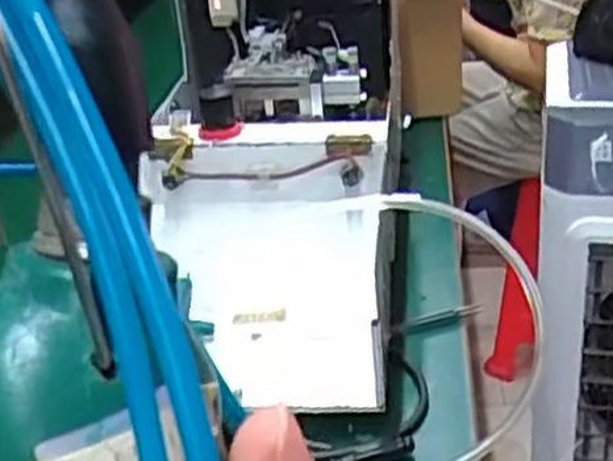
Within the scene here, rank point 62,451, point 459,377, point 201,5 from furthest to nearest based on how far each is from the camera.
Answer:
point 201,5 → point 459,377 → point 62,451

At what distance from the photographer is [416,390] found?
0.698 meters

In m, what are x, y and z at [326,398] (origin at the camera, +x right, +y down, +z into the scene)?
(0.018, 0.151, 0.821)

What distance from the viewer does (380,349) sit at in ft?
2.049

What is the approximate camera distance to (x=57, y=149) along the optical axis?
4.94 inches

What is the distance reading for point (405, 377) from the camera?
715 mm

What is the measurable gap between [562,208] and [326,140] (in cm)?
22.8

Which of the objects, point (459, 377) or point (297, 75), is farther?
point (297, 75)

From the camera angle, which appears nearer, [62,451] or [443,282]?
[62,451]

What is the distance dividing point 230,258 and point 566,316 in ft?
1.078

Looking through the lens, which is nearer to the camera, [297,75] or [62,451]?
[62,451]

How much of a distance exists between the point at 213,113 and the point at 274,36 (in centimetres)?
10.7

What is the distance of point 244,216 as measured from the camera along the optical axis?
78.7 centimetres

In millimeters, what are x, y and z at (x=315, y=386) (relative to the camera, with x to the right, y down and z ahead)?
(8, 138, 810)

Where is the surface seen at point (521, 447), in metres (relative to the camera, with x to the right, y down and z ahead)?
(0.384, 0.388, 1.599)

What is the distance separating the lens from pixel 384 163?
734mm

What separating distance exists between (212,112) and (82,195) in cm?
68.9

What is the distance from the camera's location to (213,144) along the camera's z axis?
2.543ft

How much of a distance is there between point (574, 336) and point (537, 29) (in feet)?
2.270

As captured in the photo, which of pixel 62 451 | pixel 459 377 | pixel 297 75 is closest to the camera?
pixel 62 451

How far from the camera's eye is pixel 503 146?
1641 mm

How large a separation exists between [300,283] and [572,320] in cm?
28.3

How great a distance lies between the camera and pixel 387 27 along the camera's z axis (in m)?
0.964
